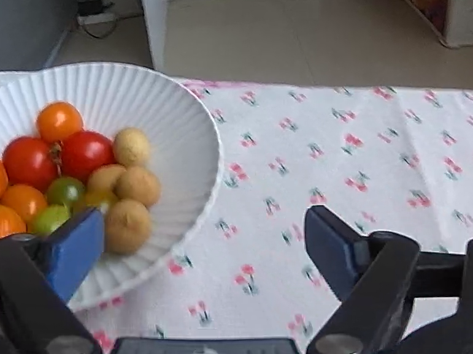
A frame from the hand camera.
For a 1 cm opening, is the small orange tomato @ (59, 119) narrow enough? Nope
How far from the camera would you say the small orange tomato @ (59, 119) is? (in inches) 11.6 in.
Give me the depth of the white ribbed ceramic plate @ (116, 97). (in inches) Looks like 13.0 in.
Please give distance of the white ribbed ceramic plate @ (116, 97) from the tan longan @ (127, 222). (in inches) About 5.2 in, straight-line.
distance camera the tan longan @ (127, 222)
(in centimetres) 21.7 cm.
